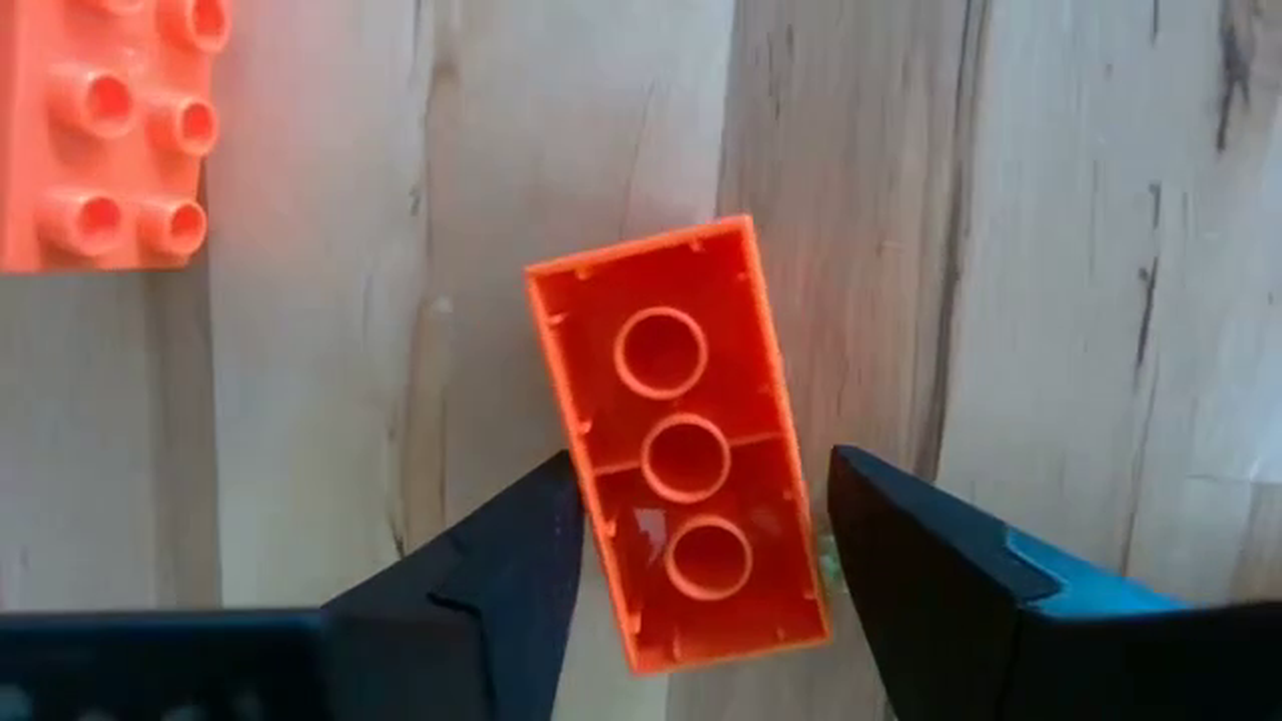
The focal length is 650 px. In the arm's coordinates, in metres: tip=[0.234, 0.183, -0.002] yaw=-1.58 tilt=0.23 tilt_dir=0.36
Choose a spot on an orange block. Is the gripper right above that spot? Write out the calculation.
Orange block: pixel (652, 307)
Spot straight below the gripper: (717, 472)
Error right in the picture ≈ -0.009 m
Error up in the picture ≈ 0.028 m
Picture right, in the arm's axes = (cos(yaw), sin(yaw)) = (cos(-1.58), sin(-1.58)) = (-0.009, -1.000)
Picture up, in the arm's axes = (-sin(yaw), cos(yaw)) = (1.000, -0.009)
Move = error right · picture right + error up · picture up = -0.009 · (-0.009, -1.000) + 0.028 · (1.000, -0.009) = (0.028, 0.009) m
Goal = tip + move = (0.234, 0.183) + (0.028, 0.009) = (0.262, 0.192) m
Distance to move = √(0.028² + 0.009²) = 0.029 m
Lined up (within 0.02 m)? 0.029 ≥ 0.02, so no
